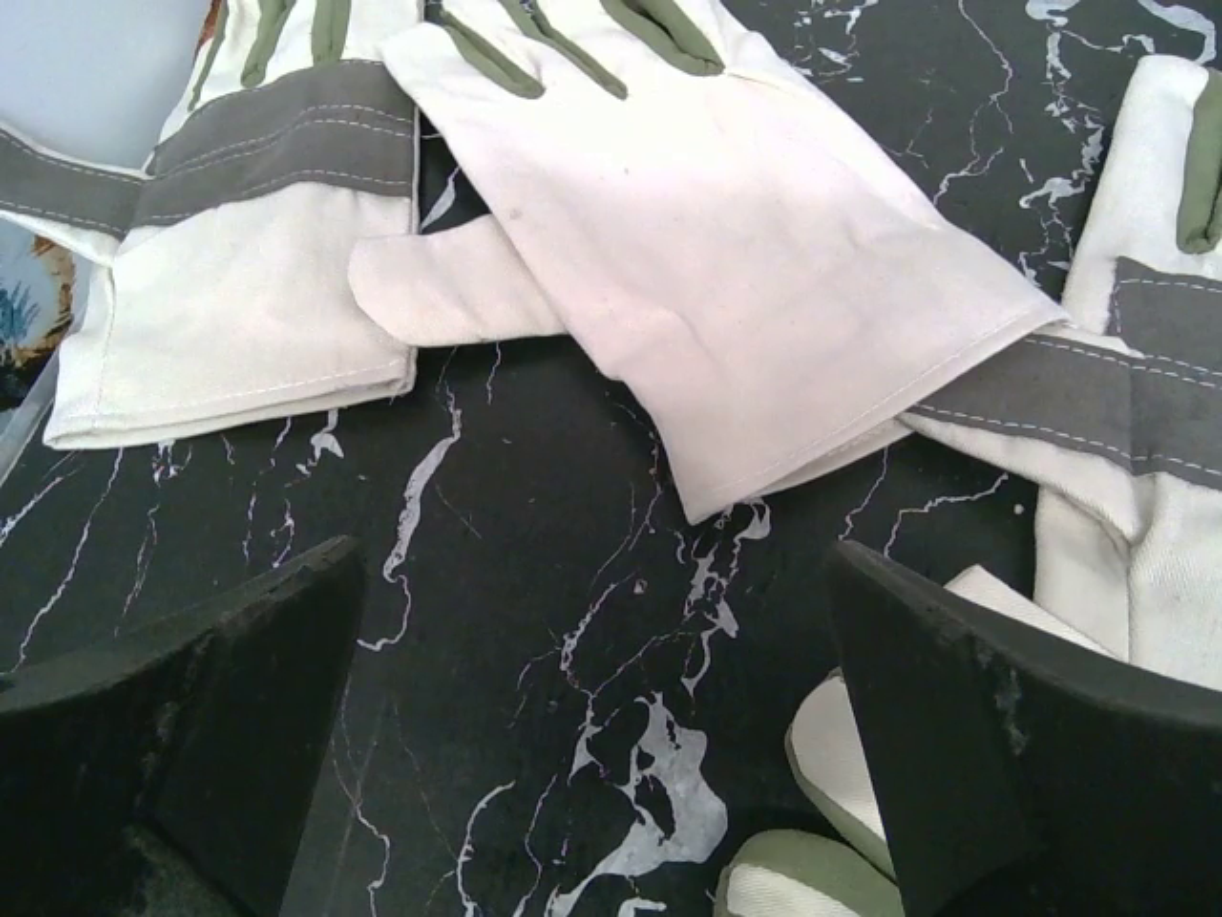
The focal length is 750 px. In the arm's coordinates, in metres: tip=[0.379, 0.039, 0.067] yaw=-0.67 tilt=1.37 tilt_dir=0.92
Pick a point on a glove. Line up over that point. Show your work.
Glove: pixel (739, 258)
Spot straight below the gripper: (615, 640)
Offset right in the image ≈ 0.041 m
Offset up in the image ≈ 0.118 m
Image right, in the arm's axes = (cos(yaw), sin(yaw)) = (cos(-0.67), sin(-0.67)) = (0.784, -0.621)
Image up, in the arm's axes = (-sin(yaw), cos(yaw)) = (0.621, 0.784)
Move = offset right · image right + offset up · image up = 0.041 · (0.784, -0.621) + 0.118 · (0.621, 0.784) = (0.105, 0.067) m
Target = tip + move = (0.379, 0.039) + (0.105, 0.067) = (0.484, 0.106) m
Distance to move = √(0.105² + 0.067²) = 0.125 m
Lined up before moving (within 0.02 m)? 0.125 ≥ 0.02, so no
